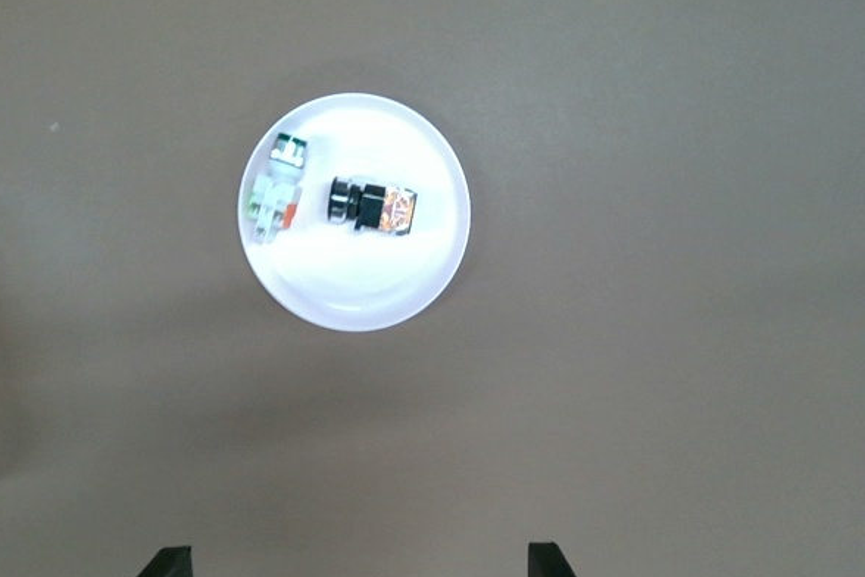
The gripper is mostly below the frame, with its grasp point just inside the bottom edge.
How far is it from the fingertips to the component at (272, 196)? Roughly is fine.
13 inches.
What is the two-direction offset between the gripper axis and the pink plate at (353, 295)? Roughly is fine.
Left: 1 inch; up: 3 inches.
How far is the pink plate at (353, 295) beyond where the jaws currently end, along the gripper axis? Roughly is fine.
13 inches.
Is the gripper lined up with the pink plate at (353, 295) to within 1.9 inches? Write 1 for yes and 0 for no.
0
